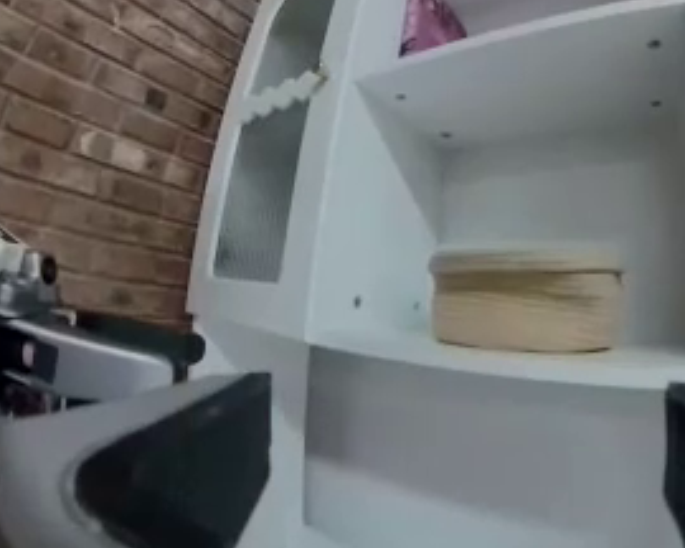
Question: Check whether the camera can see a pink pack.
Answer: yes

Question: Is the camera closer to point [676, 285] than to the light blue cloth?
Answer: light blue cloth not found

